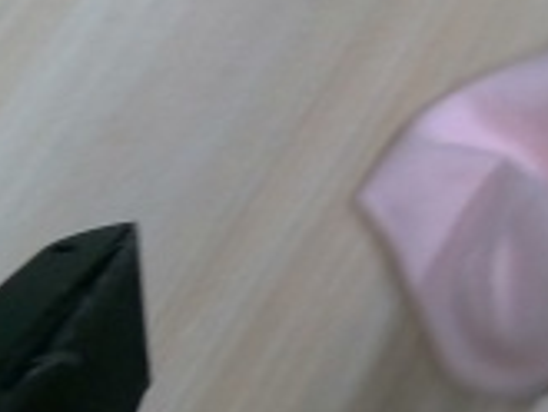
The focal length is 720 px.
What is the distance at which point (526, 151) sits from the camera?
158 millimetres

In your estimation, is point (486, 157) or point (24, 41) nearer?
point (486, 157)

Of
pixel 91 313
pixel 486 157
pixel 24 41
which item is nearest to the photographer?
pixel 91 313

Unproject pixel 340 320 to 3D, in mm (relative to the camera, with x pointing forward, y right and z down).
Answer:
(161, 15, 26)

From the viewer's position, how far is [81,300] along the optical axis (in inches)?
3.22

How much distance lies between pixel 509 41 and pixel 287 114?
0.191 ft

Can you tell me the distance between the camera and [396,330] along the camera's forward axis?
16.0cm

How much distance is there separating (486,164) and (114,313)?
96mm

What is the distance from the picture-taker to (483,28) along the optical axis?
6.89 inches

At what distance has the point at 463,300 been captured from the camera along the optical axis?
0.148 meters

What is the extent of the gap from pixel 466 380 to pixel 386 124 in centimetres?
6.2

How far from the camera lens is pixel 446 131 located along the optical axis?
0.161 meters

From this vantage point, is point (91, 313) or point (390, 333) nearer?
point (91, 313)

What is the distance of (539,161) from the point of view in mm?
157

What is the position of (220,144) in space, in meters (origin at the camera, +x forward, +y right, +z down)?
(0.172, -0.012, -0.014)

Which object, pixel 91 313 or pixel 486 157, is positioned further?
pixel 486 157

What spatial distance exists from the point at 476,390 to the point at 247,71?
0.091 metres

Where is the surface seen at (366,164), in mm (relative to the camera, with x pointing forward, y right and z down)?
(169, 22, -10)

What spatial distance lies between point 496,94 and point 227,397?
0.296 feet

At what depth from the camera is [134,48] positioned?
0.178 m

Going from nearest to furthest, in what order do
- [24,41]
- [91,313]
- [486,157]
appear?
[91,313], [486,157], [24,41]

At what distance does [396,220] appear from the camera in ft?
0.531

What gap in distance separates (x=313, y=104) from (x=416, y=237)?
4.0cm
